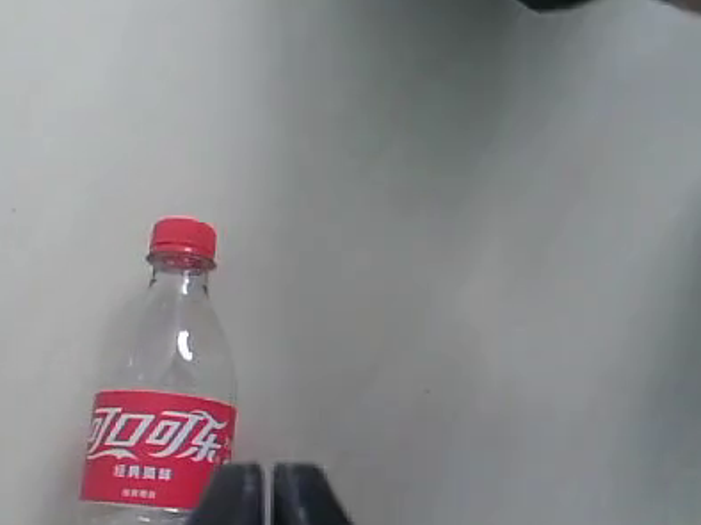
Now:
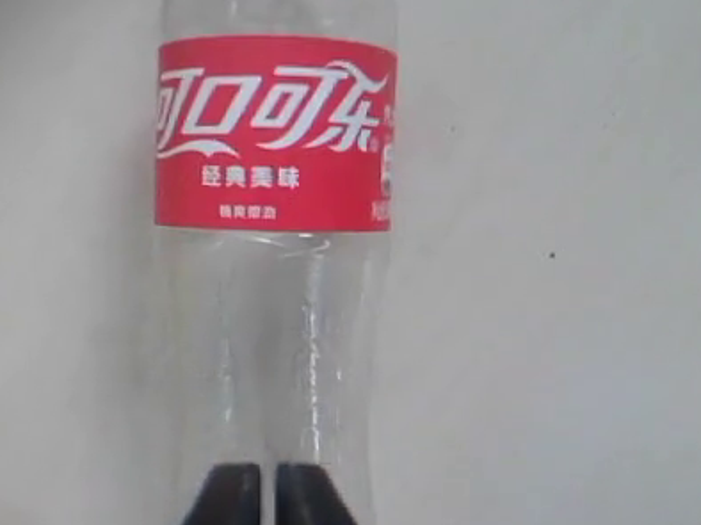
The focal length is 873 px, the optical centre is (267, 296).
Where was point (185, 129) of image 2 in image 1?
[107, 442]
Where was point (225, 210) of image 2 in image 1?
[125, 492]
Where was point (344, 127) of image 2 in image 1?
[199, 447]
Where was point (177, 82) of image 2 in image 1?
[105, 415]
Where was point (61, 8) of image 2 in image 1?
[34, 364]
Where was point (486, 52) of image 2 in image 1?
[292, 410]
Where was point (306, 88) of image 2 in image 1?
[179, 423]
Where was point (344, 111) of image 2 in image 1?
[200, 438]
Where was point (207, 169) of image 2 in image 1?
[117, 466]
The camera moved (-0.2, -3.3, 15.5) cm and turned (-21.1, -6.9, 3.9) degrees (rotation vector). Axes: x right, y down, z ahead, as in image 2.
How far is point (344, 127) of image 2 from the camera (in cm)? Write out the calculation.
In image 1: (199, 447)
Lens distortion: small
With the camera's turn undone = (199, 447) rotated by (21.1, 6.9, -3.9) degrees = (305, 122)
Disparity in x = 305 − 344 = -39 px
Pixels from centre = 305 − 267 = 38 px
Depth = (focal length × move right − pixels from centre × move ahead) ÷ disparity = (873 × (-0.2) − 38 × 15.5) ÷ (-39) = (-174.6 − 589) ÷ (-39) = -763.6 ÷ (-39) = 19.6 cm
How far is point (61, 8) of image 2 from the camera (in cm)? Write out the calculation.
In image 1: (34, 364)
Lens distortion: small
With the camera's turn undone = (34, 364) rotated by (21.1, 6.9, -3.9) degrees = (132, 50)
Disparity in x = 132 − 61 = 71 px
Pixels from centre = 132 − 267 = -135 px
Depth = (focal length × move right − pixels from centre × move ahead) ÷ disparity = (873 × (-0.2) − (-135) × 15.5) ÷ 71 = (-174.6 − (-2092.5)) ÷ 71 = 1917.9 ÷ 71 = 27.0 cm
